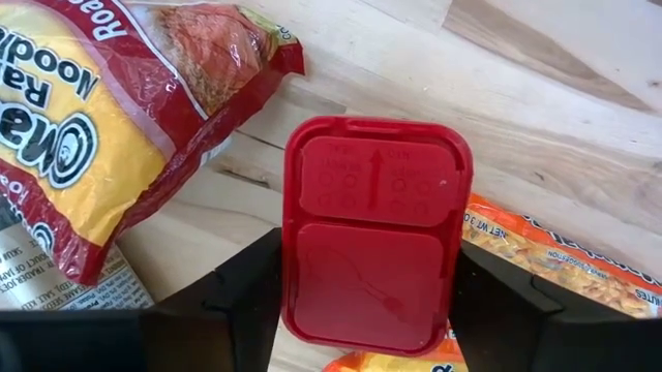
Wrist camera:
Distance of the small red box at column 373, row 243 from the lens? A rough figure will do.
3 inches

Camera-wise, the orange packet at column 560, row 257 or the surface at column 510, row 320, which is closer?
The surface at column 510, row 320

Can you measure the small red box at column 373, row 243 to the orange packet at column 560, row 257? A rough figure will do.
4 inches

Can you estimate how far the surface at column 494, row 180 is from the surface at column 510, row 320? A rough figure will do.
4 inches

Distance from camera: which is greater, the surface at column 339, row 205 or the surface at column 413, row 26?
The surface at column 413, row 26

